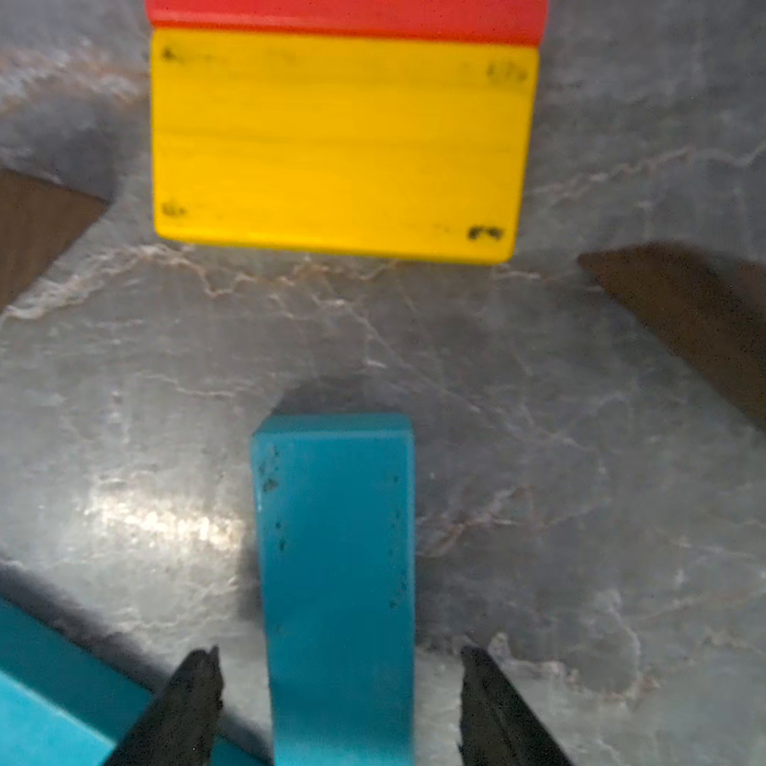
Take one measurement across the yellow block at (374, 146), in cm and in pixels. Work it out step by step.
Real size ≈ 5.8 cm
Endpoints: (153, 135), (525, 155)
Size in the image = √((525 - 153)² + (155 - 135)²) = 373 px
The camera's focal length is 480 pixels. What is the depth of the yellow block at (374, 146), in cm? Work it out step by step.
Distance from the camera = focal length · real size / size in the image = 480 · 5.8 / 373 = 7.5 cm
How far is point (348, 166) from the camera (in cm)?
7.5
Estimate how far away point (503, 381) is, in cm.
9.5
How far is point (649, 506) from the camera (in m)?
0.099
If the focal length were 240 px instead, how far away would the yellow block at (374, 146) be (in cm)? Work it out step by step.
Distance from the camera = focal length · real size / size in the image = 240 · 5.8 / 373 = 3.7 cm
